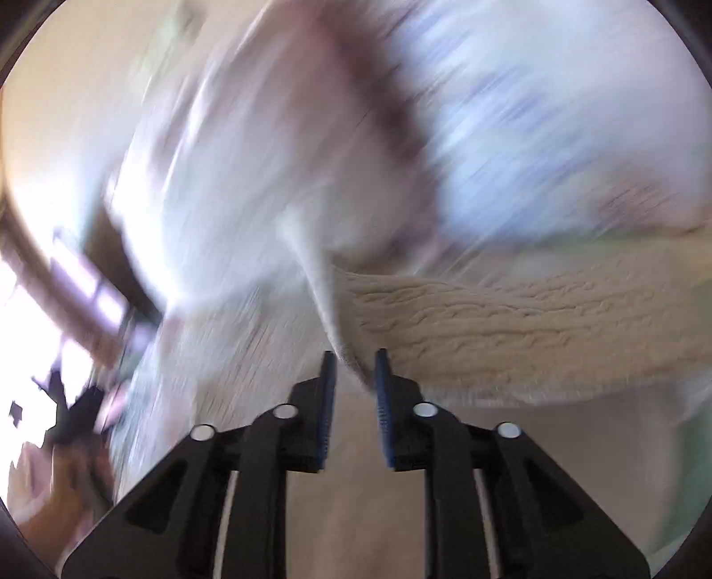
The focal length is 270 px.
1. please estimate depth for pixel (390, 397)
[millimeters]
81 millimeters
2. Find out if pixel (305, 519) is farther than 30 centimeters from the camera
No
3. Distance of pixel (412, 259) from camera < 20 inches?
Yes
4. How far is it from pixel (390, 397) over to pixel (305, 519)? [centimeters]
17.5 centimeters
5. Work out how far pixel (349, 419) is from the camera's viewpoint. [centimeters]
21.0 centimeters
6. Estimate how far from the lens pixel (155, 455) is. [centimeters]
28.2 centimeters
